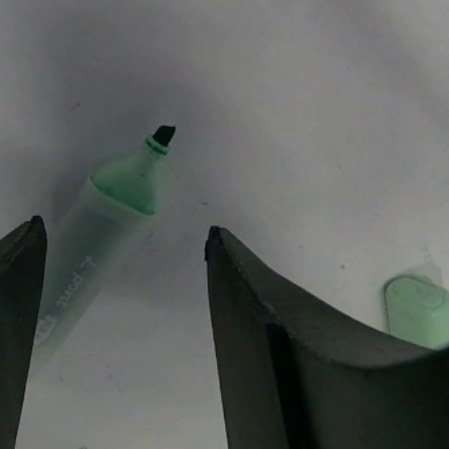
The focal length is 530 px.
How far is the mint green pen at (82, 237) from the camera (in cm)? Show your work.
True span ≈ 2.3 cm
Edge pixels: (61, 223), (119, 262)
Span in the image = √((119 − 61)² + (262 − 223)²) = 70 px
Distance = focal length × true span ÷ span in the image = 530 × 2.3 ÷ 70 = 17.4 cm
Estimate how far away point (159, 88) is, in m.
0.15
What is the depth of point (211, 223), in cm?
17.7
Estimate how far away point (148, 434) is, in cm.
22.4
